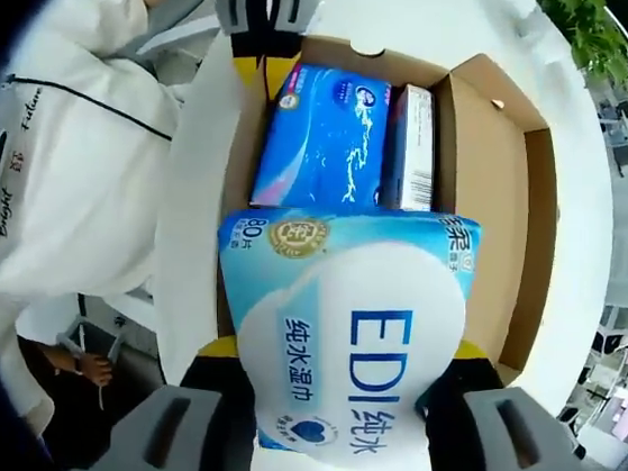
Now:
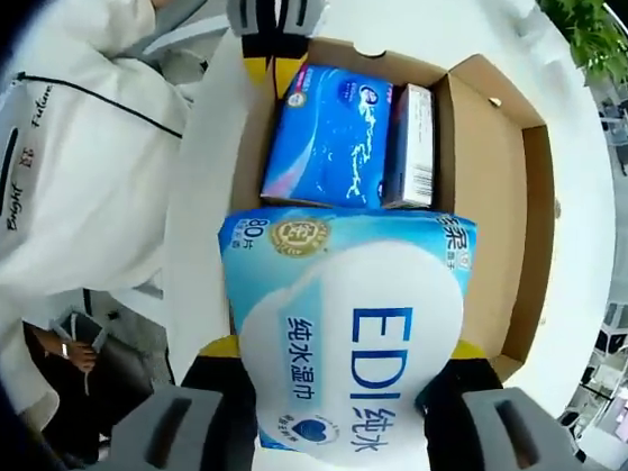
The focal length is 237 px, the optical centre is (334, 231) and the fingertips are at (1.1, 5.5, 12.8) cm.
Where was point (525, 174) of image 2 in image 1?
[527, 178]
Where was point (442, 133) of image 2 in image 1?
[442, 136]
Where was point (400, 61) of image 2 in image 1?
[399, 60]
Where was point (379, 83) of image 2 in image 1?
[376, 84]
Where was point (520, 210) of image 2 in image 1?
[522, 214]
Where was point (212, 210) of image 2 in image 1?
[203, 216]
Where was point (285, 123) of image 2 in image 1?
[277, 126]
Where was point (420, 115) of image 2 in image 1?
[420, 117]
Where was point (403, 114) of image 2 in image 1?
[402, 116]
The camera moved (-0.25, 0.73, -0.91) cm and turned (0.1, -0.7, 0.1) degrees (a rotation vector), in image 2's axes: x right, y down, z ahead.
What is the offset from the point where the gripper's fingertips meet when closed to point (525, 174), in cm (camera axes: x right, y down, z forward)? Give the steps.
In image 1: (527, 178)
Lens distortion: too large to triangulate
Estimated depth ≈ 21.0 cm
Right of the camera ≈ 23.0 cm
Down from the camera ≈ -6.8 cm
Offset = (right, down, depth) - fingertips = (23.0, -6.8, 21.0) - (1.1, 5.5, 12.8) = (21.9, -12.3, 8.2) cm
Between the fingers? no
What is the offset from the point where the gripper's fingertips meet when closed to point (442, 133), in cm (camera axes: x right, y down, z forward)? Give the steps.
In image 1: (442, 136)
Lens distortion: too large to triangulate
Estimated depth ≈ 17.9 cm
Right of the camera ≈ 9.4 cm
Down from the camera ≈ -8.6 cm
Offset = (right, down, depth) - fingertips = (9.4, -8.6, 17.9) - (1.1, 5.5, 12.8) = (8.3, -14.1, 5.1) cm
Between the fingers? no
